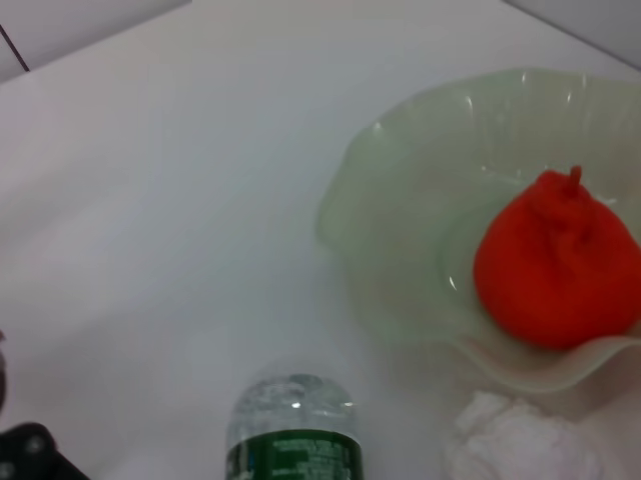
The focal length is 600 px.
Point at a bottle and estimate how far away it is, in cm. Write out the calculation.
Location: (292, 425)
Opposite edges: (229, 427), (355, 427)
Span in the image = 355 - 229 = 126 px
Real span ≈ 5.5 cm
Depth = focal length × real span / span in the image = 600 × 5.5 / 126 = 26.2 cm
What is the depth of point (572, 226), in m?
0.278
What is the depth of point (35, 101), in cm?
56.9
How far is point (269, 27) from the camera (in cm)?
58.3
